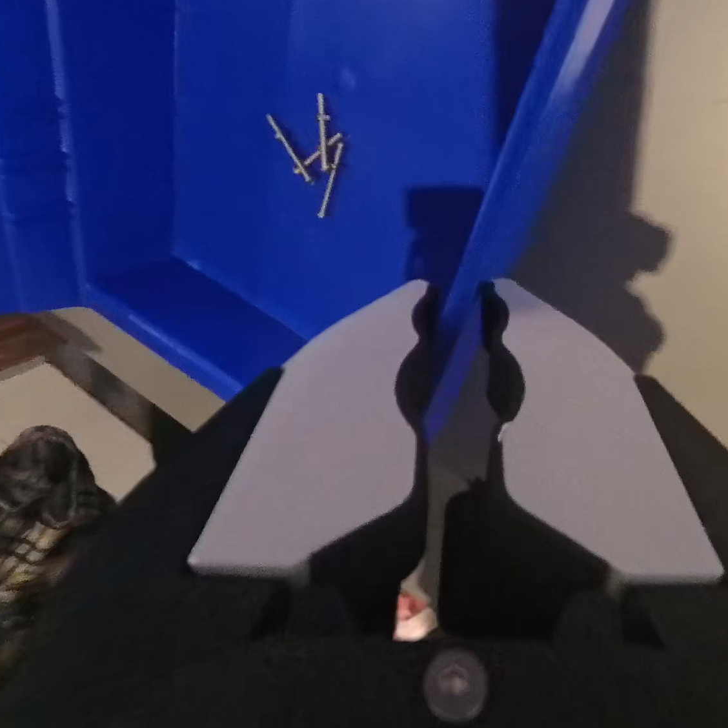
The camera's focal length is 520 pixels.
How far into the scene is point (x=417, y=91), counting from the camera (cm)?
18.8 centimeters
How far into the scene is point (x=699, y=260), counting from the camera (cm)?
15.8 centimeters
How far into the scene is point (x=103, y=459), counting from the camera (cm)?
206.2 centimeters
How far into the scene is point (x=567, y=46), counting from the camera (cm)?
7.9 centimeters
